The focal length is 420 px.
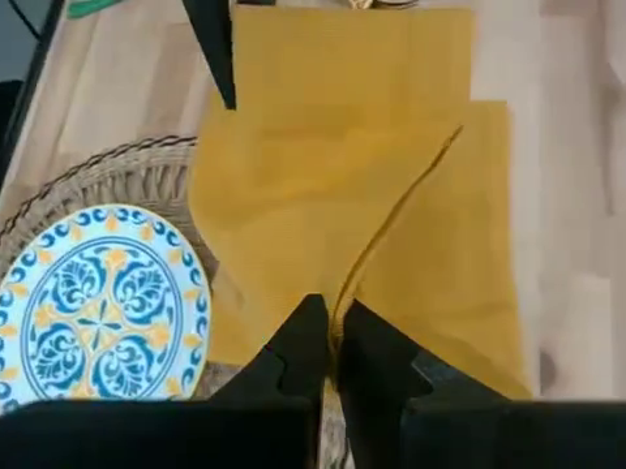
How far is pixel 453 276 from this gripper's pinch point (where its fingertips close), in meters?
0.23

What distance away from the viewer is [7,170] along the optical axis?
0.41 metres

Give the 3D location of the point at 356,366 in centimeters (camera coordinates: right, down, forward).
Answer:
(0.8, 2.5, 8.0)

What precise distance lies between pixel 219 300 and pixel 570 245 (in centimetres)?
26.1

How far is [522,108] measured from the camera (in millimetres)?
349

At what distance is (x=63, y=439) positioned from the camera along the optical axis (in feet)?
0.11

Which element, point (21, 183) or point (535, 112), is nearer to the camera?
point (535, 112)

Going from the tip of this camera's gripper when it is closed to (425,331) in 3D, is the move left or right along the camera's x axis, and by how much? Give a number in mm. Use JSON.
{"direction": "right", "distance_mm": 77}

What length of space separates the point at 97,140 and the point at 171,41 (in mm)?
128

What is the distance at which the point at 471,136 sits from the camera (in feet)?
1.14

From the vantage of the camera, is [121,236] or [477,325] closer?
[477,325]

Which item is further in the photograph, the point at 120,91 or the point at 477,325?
the point at 120,91

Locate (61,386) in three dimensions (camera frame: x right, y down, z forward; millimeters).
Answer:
(-203, 123, 326)

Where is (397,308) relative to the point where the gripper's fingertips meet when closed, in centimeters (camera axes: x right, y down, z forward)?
(5.8, 3.5, 20.7)

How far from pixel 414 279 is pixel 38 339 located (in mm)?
312

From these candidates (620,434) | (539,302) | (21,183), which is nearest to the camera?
(620,434)

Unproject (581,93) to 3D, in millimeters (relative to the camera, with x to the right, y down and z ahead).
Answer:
(211, -112, 346)

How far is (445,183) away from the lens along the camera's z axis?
0.34m

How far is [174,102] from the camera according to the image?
1.325ft

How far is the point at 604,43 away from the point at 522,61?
62 millimetres

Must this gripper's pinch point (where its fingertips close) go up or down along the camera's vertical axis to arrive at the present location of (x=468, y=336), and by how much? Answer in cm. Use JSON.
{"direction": "down", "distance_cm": 5.3}

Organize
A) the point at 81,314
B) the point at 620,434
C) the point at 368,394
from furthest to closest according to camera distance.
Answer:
the point at 81,314 > the point at 368,394 > the point at 620,434

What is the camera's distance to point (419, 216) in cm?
33.4

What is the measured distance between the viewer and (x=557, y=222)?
320mm

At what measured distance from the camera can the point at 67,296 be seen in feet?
1.14

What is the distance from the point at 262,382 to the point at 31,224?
0.42 m
